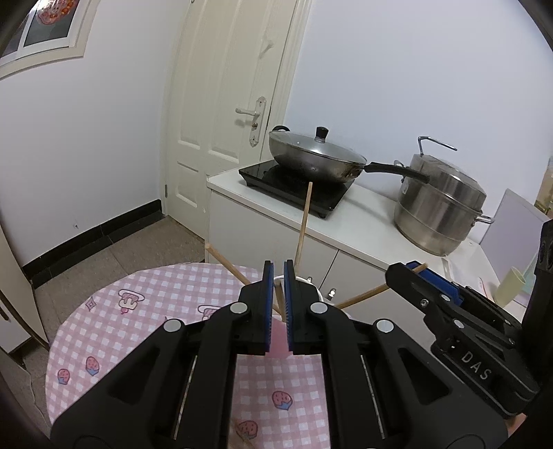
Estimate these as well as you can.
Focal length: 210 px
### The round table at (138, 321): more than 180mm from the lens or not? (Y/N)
Y

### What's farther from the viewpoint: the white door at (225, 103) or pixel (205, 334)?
white door at (225, 103)

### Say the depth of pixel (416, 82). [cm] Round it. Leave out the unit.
58

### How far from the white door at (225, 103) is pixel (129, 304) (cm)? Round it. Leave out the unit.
105

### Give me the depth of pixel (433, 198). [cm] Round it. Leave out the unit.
44

